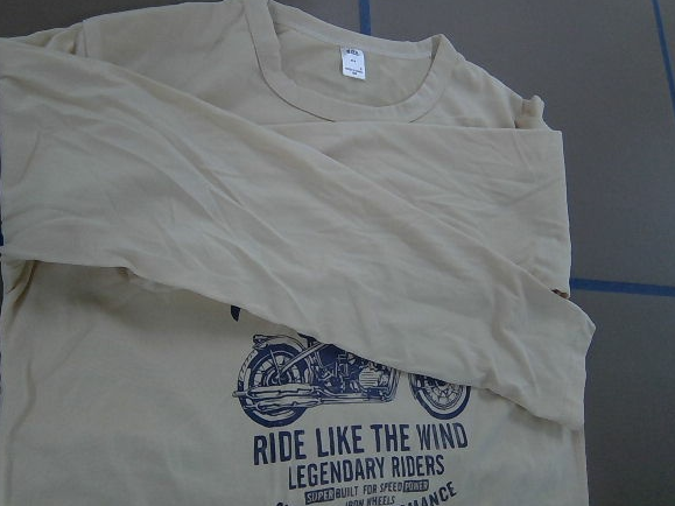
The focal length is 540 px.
Tell me the distance between the camera and pixel <91, 237>. Round it. Reply in plain English.
The z-distance from the camera to pixel <91, 237> is 30 centimetres.
Tell me the distance between the camera and pixel <412, 448>. Round it. Reply in plain English.
The z-distance from the camera to pixel <412, 448> is 37 centimetres.
Tell me the distance between the camera and pixel <212, 216>. Round it. Reply in plain English.
The z-distance from the camera to pixel <212, 216> is 34 centimetres.
Tell me the distance between the camera and pixel <497, 396>. Round it. Reply in plain English.
The z-distance from the camera to pixel <497, 396> is 41 centimetres.
Tell me the distance between the camera and pixel <342, 155>. Round it. Reply in plain English.
The z-distance from the camera to pixel <342, 155> is 40 centimetres.
